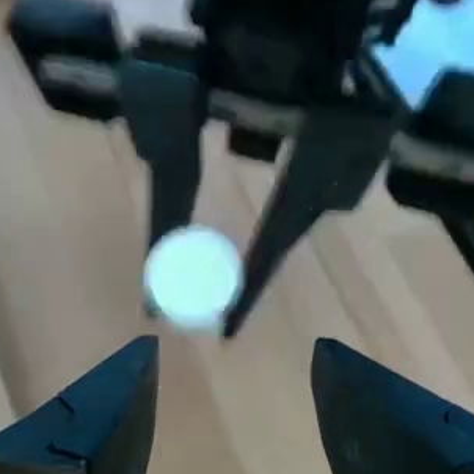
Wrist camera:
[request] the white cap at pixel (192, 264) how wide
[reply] 0.028 m
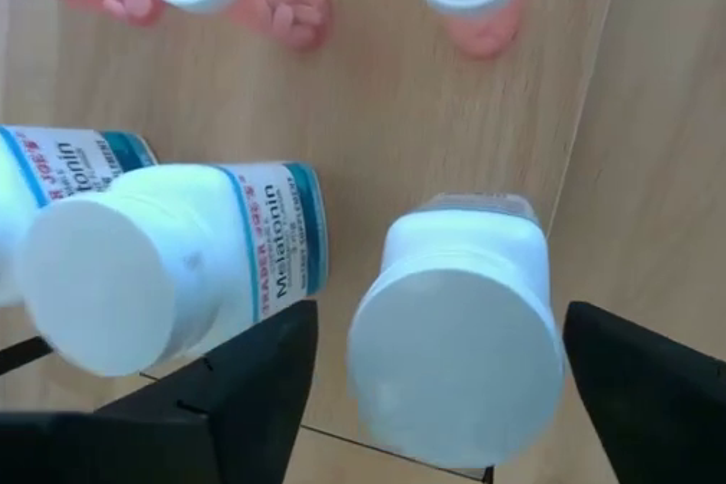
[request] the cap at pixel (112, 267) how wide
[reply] 0.040 m
